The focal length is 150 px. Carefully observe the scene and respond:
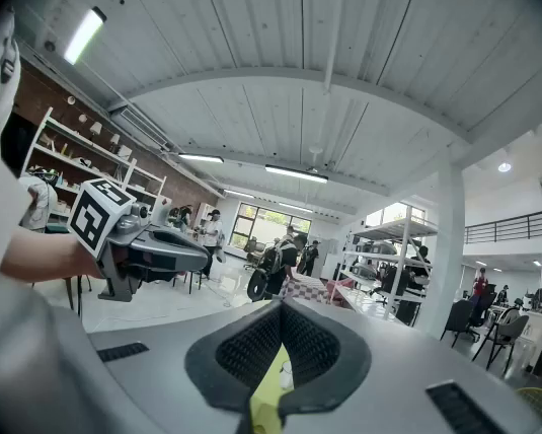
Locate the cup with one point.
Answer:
(285, 376)

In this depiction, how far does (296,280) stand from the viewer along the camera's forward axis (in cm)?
214.2

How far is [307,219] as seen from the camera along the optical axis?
4716 millimetres

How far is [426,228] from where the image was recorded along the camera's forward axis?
4.345ft

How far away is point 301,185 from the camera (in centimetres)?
400.8

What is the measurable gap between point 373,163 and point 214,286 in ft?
12.324

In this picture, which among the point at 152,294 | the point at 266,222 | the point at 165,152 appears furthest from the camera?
the point at 266,222

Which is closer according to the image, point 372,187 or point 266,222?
point 372,187

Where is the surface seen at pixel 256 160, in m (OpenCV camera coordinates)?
(-0.316, -1.211, 3.208)

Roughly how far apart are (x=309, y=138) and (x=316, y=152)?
369 millimetres

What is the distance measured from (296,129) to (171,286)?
325.6 centimetres

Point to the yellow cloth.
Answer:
(267, 405)

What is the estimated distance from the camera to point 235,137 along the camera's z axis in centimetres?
278.5

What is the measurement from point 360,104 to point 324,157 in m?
1.251

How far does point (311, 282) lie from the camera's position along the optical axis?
228.6cm

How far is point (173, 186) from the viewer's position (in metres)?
4.559

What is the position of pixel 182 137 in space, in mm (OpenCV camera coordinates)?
(-2083, -1856, 3157)

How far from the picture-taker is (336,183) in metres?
2.926

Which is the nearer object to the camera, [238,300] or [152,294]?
[152,294]
